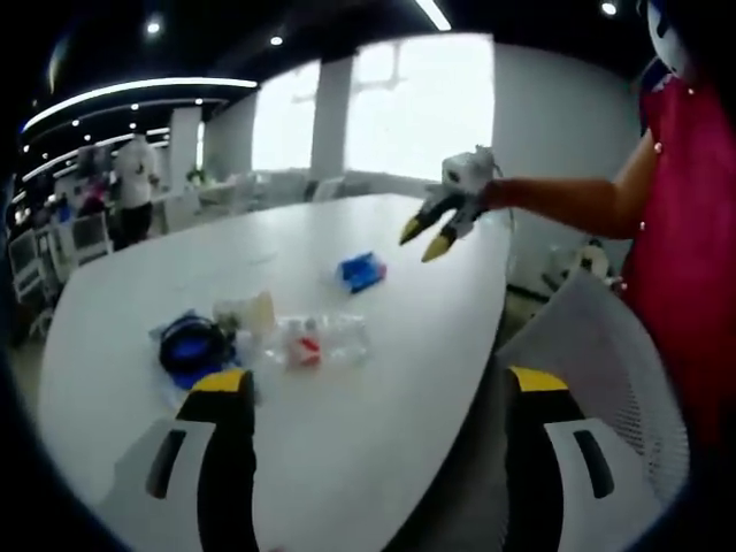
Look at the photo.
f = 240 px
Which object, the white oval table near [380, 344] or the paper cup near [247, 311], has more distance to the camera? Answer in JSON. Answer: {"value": "white oval table"}
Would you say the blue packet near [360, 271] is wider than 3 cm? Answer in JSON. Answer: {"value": true}
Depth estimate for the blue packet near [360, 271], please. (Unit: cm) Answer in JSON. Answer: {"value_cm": 53.5}
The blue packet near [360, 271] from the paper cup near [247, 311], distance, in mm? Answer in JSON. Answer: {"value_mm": 278}
